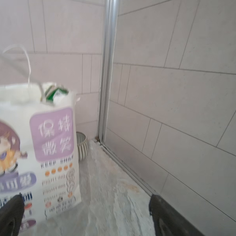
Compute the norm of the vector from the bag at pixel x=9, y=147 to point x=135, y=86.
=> roughly 38.9 centimeters
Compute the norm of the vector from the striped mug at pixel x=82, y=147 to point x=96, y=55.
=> roughly 31.5 centimeters
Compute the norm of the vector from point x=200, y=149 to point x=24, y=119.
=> roughly 37.3 centimeters
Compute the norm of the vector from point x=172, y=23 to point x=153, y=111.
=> roughly 20.1 centimeters
